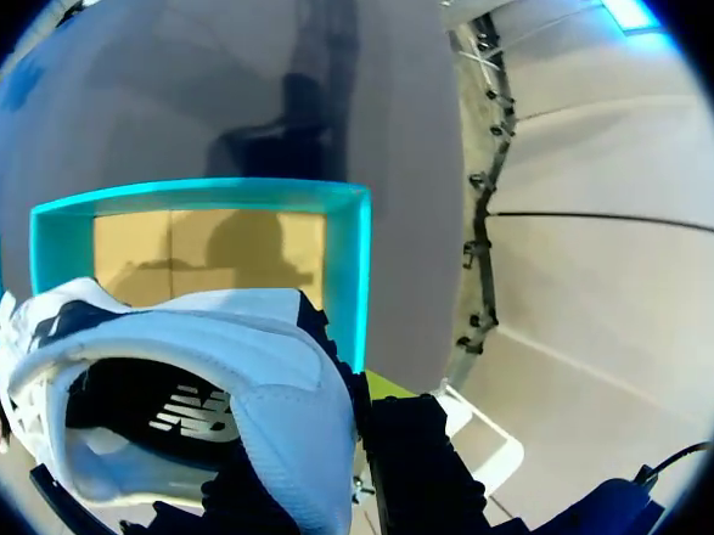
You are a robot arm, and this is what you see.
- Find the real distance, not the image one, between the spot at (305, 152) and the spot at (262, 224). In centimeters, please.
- 11.4 cm
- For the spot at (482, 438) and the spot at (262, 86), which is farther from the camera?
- the spot at (482, 438)
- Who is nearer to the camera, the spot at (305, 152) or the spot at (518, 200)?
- the spot at (305, 152)
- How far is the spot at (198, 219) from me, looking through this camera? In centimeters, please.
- 27.9 cm
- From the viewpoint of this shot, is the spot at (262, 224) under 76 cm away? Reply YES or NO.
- YES
